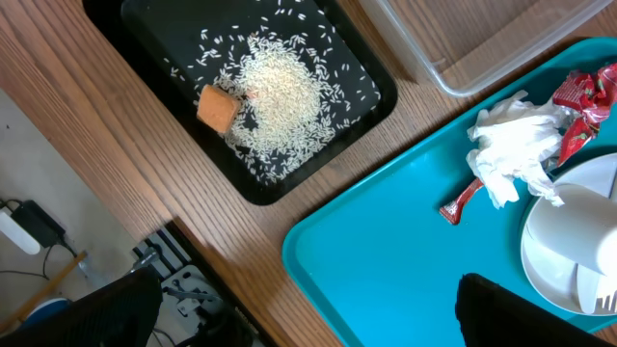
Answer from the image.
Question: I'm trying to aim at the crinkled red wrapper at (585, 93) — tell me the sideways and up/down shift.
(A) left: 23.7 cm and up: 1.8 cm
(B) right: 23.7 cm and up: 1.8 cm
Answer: B

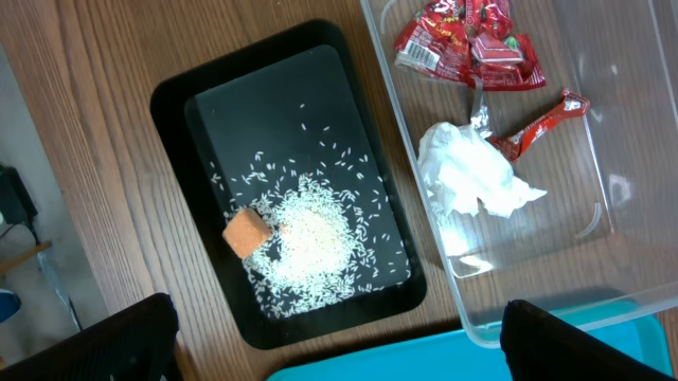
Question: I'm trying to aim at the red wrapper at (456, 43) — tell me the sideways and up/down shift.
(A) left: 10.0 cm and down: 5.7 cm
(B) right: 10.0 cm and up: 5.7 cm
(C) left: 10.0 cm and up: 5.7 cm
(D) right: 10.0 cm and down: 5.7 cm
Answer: B

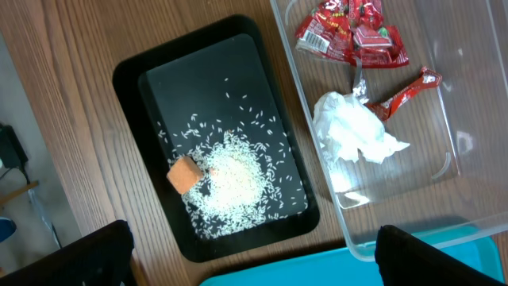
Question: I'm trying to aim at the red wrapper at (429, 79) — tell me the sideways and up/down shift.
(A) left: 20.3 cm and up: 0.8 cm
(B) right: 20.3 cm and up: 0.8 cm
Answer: B

